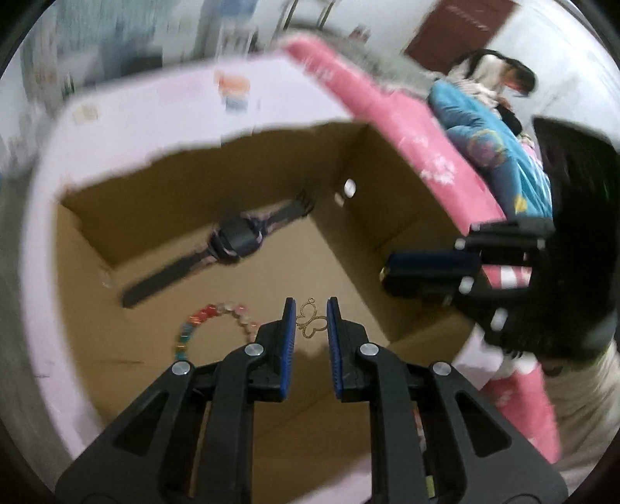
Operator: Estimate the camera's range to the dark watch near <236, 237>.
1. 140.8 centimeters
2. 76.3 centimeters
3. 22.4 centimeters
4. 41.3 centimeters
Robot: 3
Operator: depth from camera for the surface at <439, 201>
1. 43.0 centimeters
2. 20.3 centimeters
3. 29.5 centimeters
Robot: 2
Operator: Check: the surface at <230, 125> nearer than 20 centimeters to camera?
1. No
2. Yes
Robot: 1
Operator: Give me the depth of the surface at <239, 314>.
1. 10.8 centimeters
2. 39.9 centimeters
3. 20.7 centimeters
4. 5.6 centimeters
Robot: 3
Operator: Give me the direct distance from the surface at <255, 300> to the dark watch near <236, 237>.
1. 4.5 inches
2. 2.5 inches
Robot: 2
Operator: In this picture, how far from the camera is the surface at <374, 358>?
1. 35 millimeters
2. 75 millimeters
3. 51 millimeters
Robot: 2
